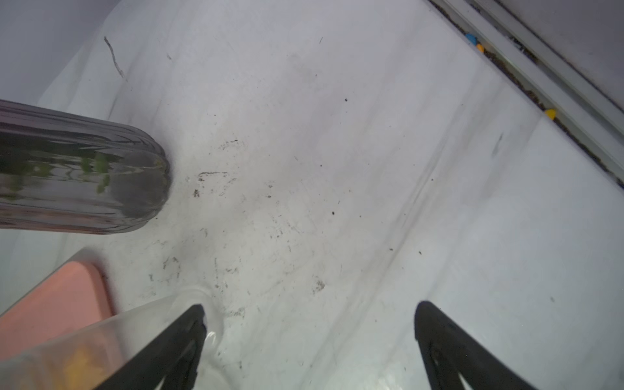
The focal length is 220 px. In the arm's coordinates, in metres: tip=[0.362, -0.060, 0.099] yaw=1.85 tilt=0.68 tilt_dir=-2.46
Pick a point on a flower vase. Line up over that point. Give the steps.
Flower vase: pixel (84, 168)
Spot straight below the gripper: (341, 274)
Error right in the picture: about -0.180 m
Error up in the picture: about 0.075 m
Picture right, in the arm's axes = (cos(yaw), sin(yaw)) = (cos(1.85), sin(1.85)) = (-0.276, 0.961)
Picture up, in the arm's axes = (-sin(yaw), cos(yaw)) = (-0.961, -0.276)
Move = error right * picture right + error up * picture up = -0.180 * (-0.276, 0.961) + 0.075 * (-0.961, -0.276) = (-0.022, -0.194) m
Target = tip + move = (0.362, -0.060) + (-0.022, -0.194) = (0.340, -0.254) m
Distance to move = sqrt((-0.022)^2 + (-0.194)^2) = 0.195 m
Lined up already (within 0.02 m)? 0.195 >= 0.02, so no
